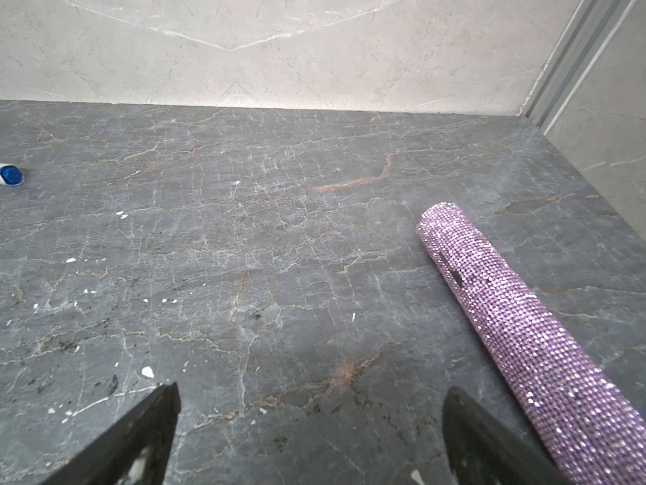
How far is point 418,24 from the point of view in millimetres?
354

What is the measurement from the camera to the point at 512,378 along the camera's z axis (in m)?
0.15

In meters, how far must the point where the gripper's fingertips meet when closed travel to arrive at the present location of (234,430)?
0.08

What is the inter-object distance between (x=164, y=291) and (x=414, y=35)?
407 mm

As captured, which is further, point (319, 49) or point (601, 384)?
point (319, 49)

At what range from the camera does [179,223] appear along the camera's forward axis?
0.786 ft

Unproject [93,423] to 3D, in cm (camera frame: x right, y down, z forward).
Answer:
(-12.7, 9.4, 14.4)

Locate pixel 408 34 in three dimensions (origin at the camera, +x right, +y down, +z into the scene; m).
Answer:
(0.111, -0.254, 0.360)

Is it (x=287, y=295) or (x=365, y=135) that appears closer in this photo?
(x=287, y=295)

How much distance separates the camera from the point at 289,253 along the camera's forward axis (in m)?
0.23

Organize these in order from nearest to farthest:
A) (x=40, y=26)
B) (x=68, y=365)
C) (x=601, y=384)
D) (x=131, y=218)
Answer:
1. (x=601, y=384)
2. (x=68, y=365)
3. (x=131, y=218)
4. (x=40, y=26)

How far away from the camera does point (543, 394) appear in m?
0.14

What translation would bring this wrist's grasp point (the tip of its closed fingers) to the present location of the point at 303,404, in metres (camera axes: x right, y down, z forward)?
(-0.006, 0.037, 0.062)

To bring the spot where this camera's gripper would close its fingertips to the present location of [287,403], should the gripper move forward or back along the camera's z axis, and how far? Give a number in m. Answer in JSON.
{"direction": "forward", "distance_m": 0.062}

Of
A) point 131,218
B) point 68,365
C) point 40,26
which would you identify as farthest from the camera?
point 40,26

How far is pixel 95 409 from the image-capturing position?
0.15 metres

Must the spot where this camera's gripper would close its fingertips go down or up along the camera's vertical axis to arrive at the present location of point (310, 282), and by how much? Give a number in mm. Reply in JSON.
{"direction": "up", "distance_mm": 21}

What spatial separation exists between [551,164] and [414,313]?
0.27 meters

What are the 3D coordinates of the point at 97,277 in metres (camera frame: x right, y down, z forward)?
(-0.175, 0.026, 0.201)

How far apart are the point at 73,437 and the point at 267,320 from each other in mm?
117

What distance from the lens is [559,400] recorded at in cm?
13.8

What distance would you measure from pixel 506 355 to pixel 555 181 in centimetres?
23.6

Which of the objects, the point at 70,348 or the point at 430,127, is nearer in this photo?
the point at 70,348

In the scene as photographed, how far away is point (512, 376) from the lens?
15.5 cm

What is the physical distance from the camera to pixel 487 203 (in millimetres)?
275

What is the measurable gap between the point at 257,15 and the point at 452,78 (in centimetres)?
27.8

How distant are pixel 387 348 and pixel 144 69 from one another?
0.47 m
